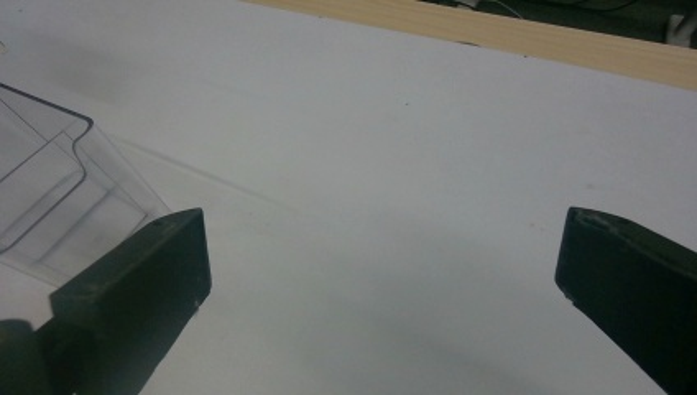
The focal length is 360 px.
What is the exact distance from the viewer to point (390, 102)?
285 mm

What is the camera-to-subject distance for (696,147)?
240 mm

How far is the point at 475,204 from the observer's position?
0.746 feet

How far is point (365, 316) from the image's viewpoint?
194 millimetres

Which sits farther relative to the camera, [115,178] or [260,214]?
[115,178]

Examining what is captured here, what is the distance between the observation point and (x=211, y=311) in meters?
0.20

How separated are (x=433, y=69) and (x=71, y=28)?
390 millimetres

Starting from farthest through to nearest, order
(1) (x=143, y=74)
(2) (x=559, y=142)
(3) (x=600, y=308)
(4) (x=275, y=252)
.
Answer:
1. (1) (x=143, y=74)
2. (2) (x=559, y=142)
3. (4) (x=275, y=252)
4. (3) (x=600, y=308)

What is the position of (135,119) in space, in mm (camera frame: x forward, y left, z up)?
(297, 177, 65)

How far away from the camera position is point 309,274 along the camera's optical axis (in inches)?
8.27

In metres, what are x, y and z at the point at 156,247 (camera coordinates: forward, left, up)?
(0.068, 0.036, -0.010)

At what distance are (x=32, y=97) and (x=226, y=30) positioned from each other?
7.13 inches

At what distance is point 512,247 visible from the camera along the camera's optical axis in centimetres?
21.0

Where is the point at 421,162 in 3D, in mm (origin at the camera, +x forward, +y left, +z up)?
(250, -51, 24)

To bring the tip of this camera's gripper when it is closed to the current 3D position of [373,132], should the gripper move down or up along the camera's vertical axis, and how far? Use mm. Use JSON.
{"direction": "up", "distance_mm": 55}

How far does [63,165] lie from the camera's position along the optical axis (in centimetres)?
27.3

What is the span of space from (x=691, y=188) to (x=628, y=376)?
133mm

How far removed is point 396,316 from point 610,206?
151 mm

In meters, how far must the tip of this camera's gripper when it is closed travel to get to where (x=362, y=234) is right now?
0.11

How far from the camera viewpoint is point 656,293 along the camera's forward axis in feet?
0.20

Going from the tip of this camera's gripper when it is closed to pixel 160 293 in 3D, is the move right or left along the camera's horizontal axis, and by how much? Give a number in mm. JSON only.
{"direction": "left", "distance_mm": 45}

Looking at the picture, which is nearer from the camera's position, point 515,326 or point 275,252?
point 515,326

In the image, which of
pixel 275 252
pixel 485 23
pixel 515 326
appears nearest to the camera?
pixel 515 326

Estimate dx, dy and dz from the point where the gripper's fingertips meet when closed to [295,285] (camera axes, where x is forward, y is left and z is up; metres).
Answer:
(0.095, 0.039, -0.045)

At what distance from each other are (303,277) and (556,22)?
1613mm

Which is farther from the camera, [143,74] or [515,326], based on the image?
[143,74]

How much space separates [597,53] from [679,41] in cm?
132.9
